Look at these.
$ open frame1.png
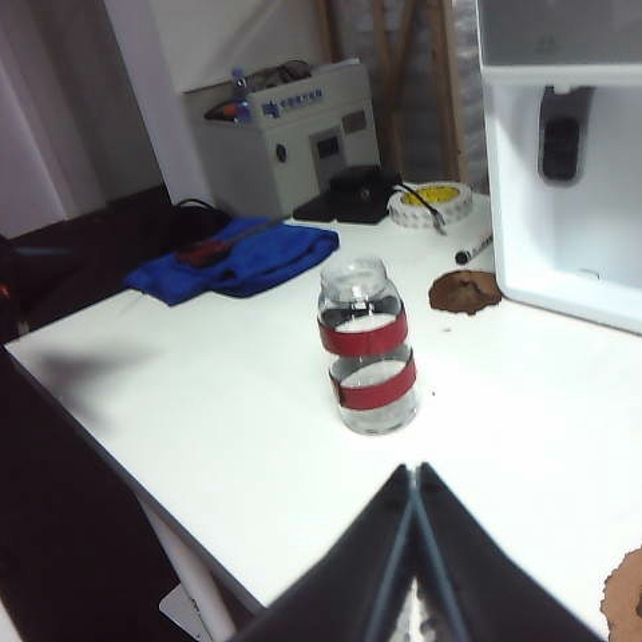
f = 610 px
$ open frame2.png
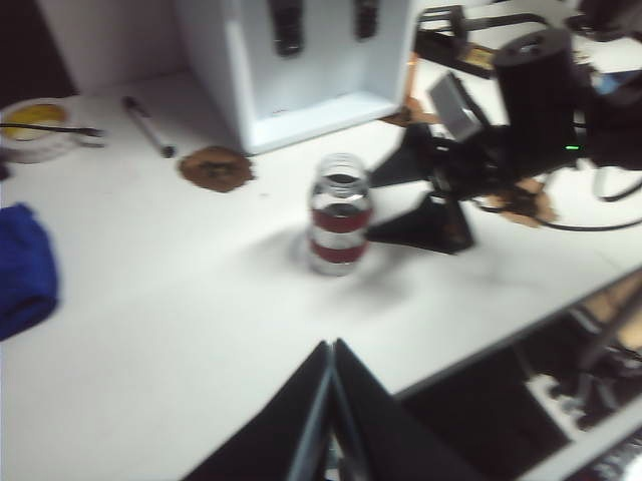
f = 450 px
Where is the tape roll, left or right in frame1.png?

right

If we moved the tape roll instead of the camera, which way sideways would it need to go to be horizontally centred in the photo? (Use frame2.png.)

right

